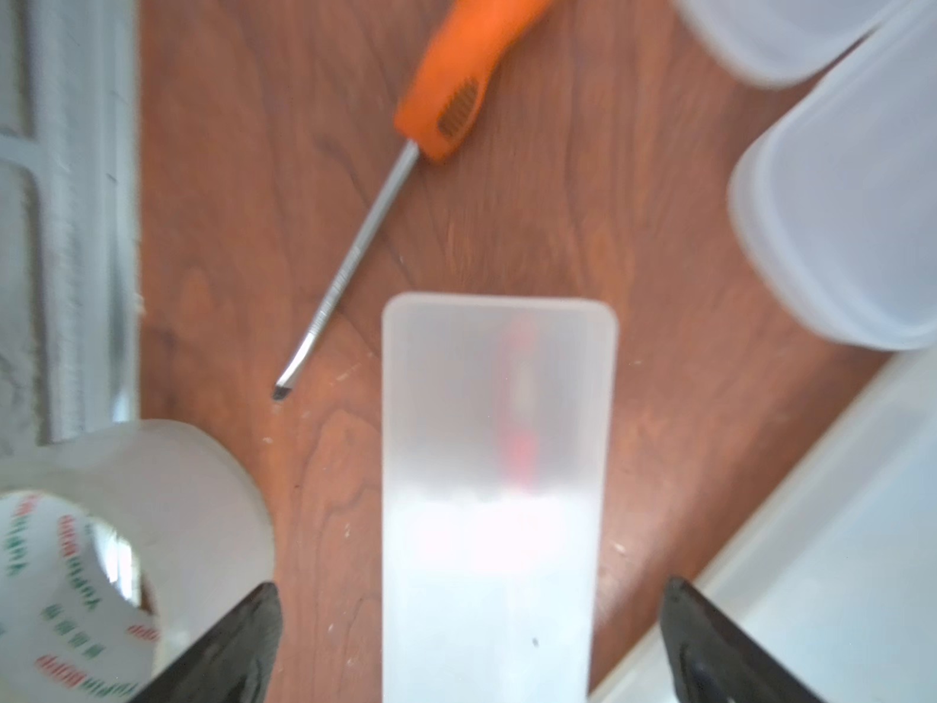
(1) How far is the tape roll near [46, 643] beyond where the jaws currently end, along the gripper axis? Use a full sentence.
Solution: Projected onto the approach axis, the distance from the fingertips to the tape roll near [46, 643] comes to 2.8cm.
